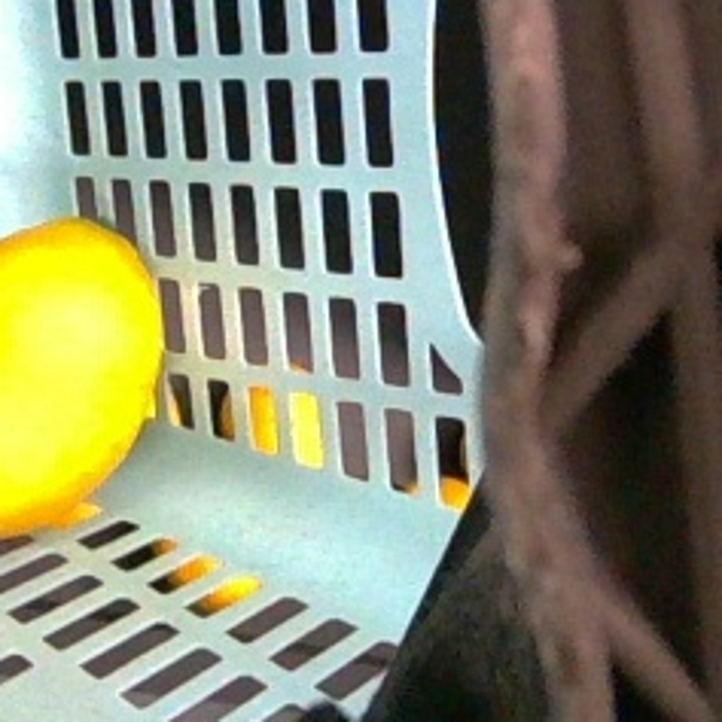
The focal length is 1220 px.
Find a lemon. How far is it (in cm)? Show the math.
Pixel: (16, 379)
Edge pixels: (1, 239), (34, 530)
Size in pixels = sqrt((34 - 1)**2 + (530 - 239)**2) = 293 px
Actual size ~ 7.5 cm
Distance from the camera = focal length * actual size / size in pixels = 1220 * 7.5 / 293 = 31.2 cm
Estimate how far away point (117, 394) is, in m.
0.322
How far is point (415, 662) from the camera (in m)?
0.084
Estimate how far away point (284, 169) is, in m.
0.309
